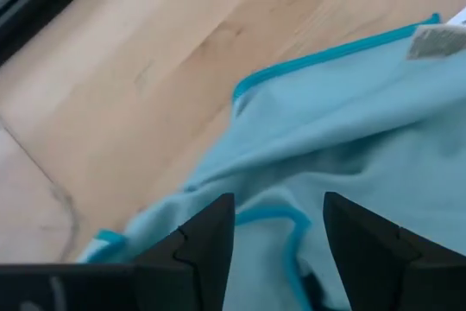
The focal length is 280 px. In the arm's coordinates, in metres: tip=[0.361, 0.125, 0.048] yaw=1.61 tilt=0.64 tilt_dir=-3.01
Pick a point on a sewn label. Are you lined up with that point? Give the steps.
Sewn label: at (439, 40)
Where the gripper would land if it went straight down: (280, 212)
Error right in the picture ~ 0.089 m
Error up in the picture ~ 0.090 m
Picture right, in the arm's axes = (cos(yaw), sin(yaw)) = (cos(1.61), sin(1.61)) = (-0.039, 0.999)
Picture up, in the arm's axes = (-sin(yaw), cos(yaw)) = (-0.999, -0.039)
Move = error right * picture right + error up * picture up = 0.089 * (-0.039, 0.999) + 0.090 * (-0.999, -0.039) = (-0.093, 0.085) m
Target = tip + move = (0.361, 0.125) + (-0.093, 0.085) = (0.268, 0.210) m
Distance to move = sqrt((-0.093)**2 + 0.085**2) = 0.126 m
Lined up (within 0.02 m)? 0.126 >= 0.02, so no
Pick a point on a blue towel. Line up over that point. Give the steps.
Blue towel: at (367, 124)
Where the gripper would land if it went straight down: (280, 212)
Error right in the picture ~ 0.045 m
Error up in the picture ~ 0.042 m
Picture right, in the arm's axes = (cos(yaw), sin(yaw)) = (cos(1.61), sin(1.61)) = (-0.039, 0.999)
Picture up, in the arm's axes = (-sin(yaw), cos(yaw)) = (-0.999, -0.039)
Move = error right * picture right + error up * picture up = 0.045 * (-0.039, 0.999) + 0.042 * (-0.999, -0.039) = (-0.044, 0.043) m
Target = tip + move = (0.361, 0.125) + (-0.044, 0.043) = (0.317, 0.168) m
Distance to move = sqrt((-0.044)**2 + 0.043**2) = 0.062 m
Lined up already (within 0.02 m)? 0.062 >= 0.02, so no
